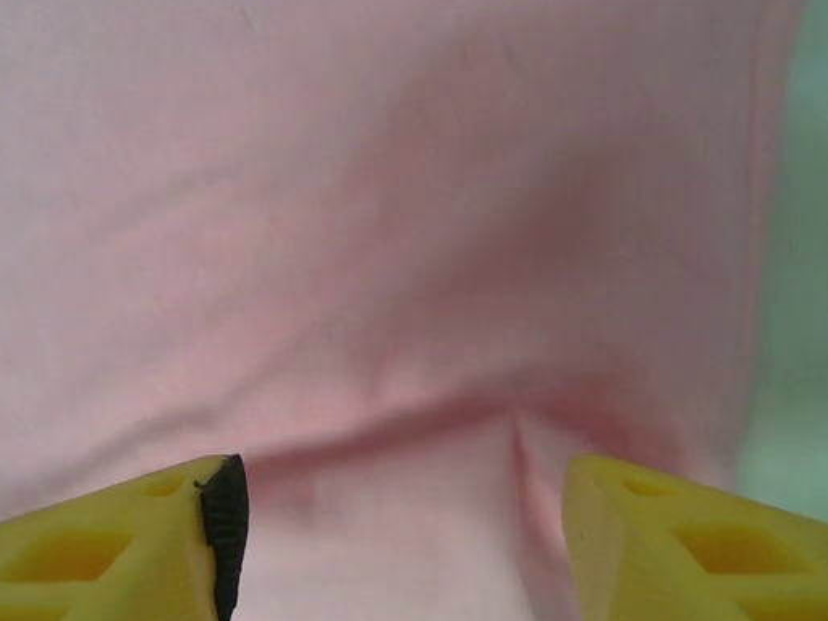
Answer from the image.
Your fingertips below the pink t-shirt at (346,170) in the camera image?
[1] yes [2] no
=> [1] yes
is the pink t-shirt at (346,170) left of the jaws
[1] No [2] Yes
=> [2] Yes
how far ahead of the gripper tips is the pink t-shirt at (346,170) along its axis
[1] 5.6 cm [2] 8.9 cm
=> [2] 8.9 cm
